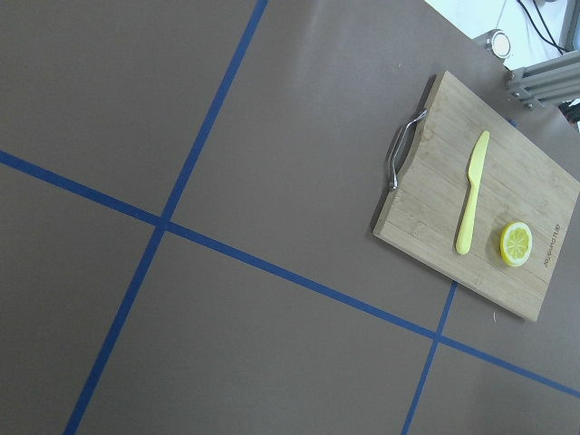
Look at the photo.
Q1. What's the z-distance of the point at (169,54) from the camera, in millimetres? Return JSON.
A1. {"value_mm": 423}

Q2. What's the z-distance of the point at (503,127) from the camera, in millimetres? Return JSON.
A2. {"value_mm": 602}

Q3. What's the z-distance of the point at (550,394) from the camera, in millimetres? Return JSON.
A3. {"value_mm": 690}

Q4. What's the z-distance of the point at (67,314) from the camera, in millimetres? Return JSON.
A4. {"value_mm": 392}

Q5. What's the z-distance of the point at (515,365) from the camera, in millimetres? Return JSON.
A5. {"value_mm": 651}

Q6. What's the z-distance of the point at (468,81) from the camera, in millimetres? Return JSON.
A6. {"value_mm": 589}

